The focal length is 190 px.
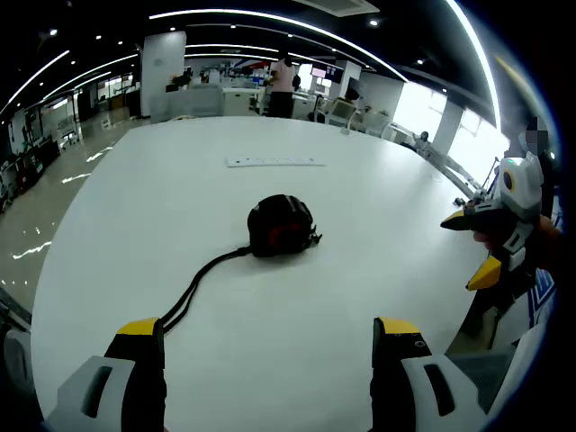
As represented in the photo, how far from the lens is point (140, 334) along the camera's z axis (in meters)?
0.064

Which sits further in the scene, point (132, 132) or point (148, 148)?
point (132, 132)

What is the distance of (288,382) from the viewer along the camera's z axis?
15.9cm

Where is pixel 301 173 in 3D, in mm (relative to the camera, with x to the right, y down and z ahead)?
(68, -149, 490)

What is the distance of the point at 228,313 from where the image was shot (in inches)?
8.21

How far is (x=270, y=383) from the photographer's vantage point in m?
0.156

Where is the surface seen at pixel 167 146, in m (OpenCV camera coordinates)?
(-0.359, -0.274, 0.514)

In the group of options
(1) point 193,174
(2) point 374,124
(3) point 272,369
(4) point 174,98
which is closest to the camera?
(3) point 272,369

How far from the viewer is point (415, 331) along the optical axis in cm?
6.9

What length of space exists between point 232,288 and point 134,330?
0.172 metres

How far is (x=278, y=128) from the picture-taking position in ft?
2.586

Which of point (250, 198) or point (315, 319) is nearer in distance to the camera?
point (315, 319)

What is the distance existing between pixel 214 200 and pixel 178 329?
245 mm

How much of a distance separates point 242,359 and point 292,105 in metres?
3.598

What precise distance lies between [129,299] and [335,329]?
0.902 feet

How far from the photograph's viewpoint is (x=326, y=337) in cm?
20.4

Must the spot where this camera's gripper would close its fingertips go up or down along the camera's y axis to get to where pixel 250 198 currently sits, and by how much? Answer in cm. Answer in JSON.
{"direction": "up", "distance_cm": 11.9}

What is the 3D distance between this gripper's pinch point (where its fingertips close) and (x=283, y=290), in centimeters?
13.1

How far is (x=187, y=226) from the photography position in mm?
293

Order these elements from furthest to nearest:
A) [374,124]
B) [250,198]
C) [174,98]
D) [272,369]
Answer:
[374,124], [174,98], [250,198], [272,369]

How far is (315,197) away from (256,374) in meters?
0.357

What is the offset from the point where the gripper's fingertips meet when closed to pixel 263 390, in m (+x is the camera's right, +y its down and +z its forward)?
(-0.017, 0.113, 0.034)

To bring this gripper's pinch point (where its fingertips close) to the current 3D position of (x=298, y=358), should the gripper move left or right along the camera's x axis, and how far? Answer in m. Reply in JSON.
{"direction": "right", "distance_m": 0.022}

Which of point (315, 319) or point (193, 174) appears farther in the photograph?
point (193, 174)

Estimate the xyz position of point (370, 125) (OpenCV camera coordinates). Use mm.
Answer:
(2132, -2351, 3477)

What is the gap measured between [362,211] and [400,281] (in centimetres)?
18.7

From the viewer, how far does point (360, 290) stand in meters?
0.260
